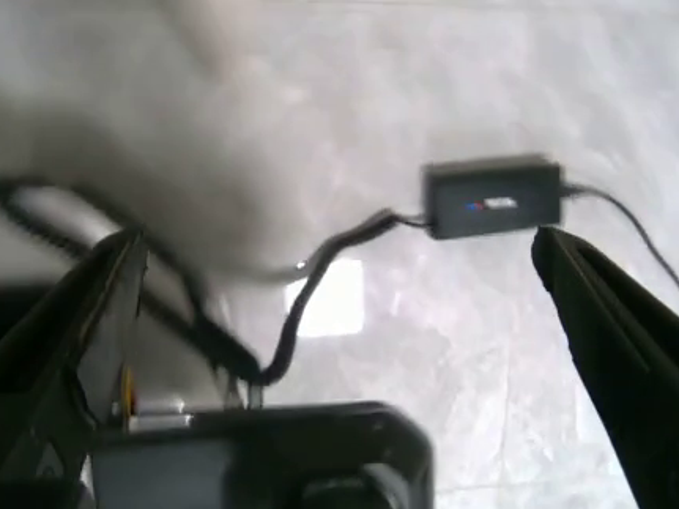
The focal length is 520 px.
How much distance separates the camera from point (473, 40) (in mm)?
811

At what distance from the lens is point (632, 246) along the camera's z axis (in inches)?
37.85

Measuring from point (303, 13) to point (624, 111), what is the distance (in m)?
0.560

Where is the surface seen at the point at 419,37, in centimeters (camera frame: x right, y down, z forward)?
(12.2, -33.3, 79.3)

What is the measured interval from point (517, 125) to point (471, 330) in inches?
14.06

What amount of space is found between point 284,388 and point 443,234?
0.375 m

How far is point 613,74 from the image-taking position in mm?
872

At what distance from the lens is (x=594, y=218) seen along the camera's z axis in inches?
36.48

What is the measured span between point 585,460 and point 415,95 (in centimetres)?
80.1

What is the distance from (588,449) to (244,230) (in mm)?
811

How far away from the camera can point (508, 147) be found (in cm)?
85.3

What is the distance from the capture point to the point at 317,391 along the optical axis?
896 millimetres

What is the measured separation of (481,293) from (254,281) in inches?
15.51

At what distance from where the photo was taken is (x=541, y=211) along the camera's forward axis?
870 mm

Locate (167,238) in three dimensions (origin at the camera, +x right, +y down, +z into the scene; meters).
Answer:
(-0.267, -0.025, 0.781)

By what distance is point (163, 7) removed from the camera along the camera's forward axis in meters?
0.706

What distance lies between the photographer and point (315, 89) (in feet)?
2.556

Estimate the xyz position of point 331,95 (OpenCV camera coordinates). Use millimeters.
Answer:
(-13, -244, 787)
